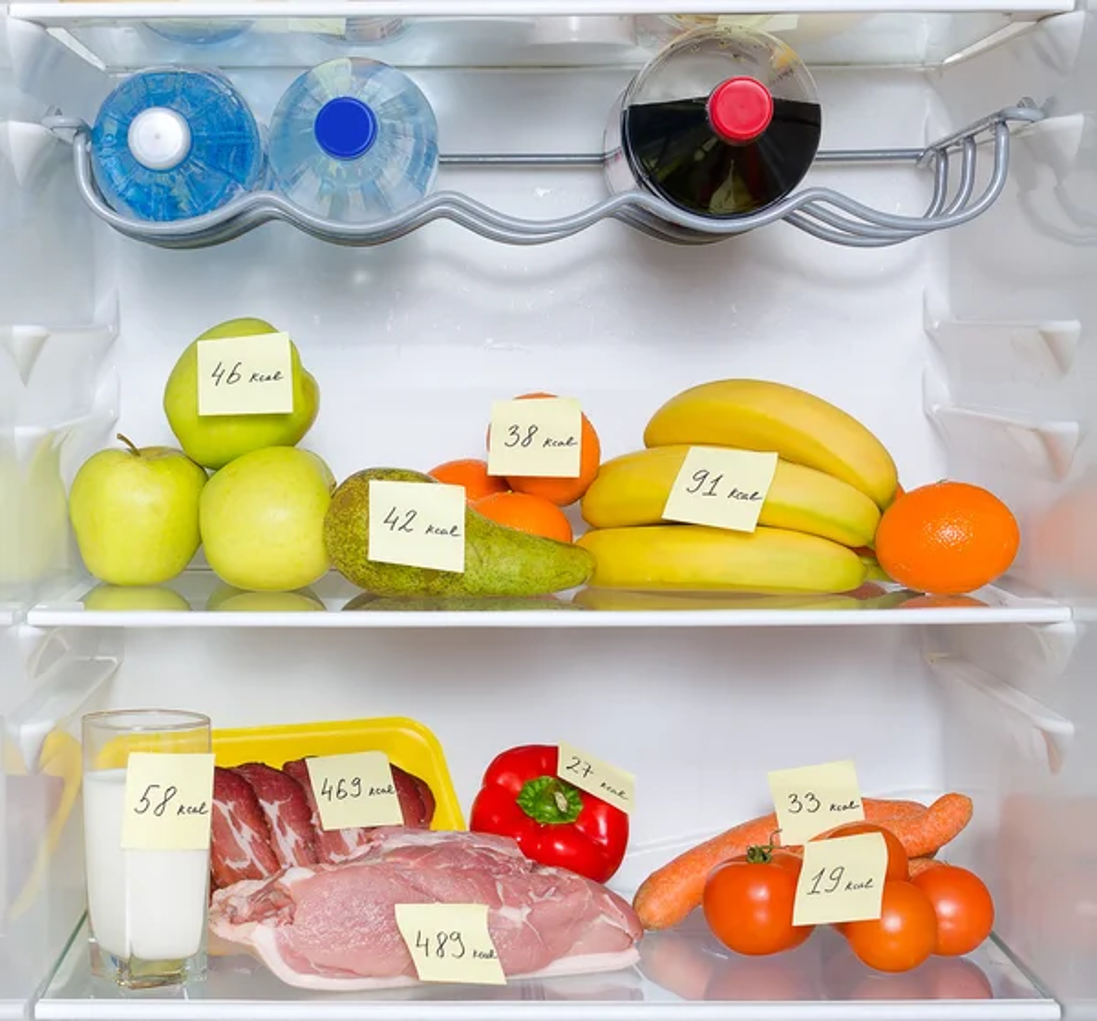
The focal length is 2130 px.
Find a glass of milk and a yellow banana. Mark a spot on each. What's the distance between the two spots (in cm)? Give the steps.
Glass of milk: pixel (159, 875), depth ≈ 105.8 cm
Yellow banana: pixel (781, 505), depth ≈ 111.9 cm
Gap across the image ≈ 36.5 cm
Depth gap = 111.9 − 105.8 = 6.1 cm
Distance = √(gap across the image² + depth gap²) = √(36.5² + 6.1²) = 37.0 cm
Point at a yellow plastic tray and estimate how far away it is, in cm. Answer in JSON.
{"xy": [324, 741], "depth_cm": 124.9}
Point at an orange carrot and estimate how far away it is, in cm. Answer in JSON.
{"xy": [724, 846], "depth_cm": 118.9}
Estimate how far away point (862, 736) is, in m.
1.273
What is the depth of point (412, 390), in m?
1.249
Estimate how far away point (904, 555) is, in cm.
109.1
